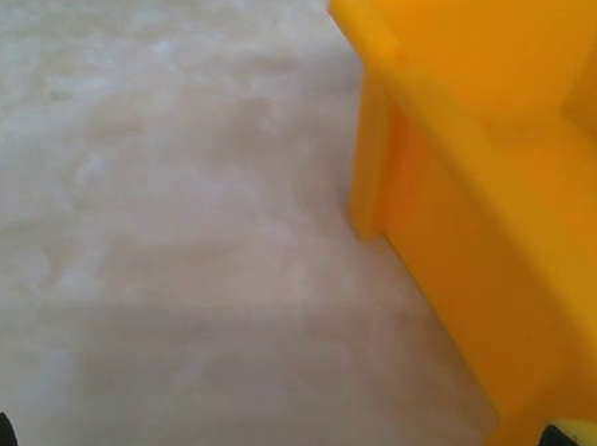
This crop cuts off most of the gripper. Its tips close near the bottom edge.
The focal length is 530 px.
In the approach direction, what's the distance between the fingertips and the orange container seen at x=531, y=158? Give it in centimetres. Approx. 14.0cm.
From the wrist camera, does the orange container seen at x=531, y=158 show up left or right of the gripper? From what I can see, right.
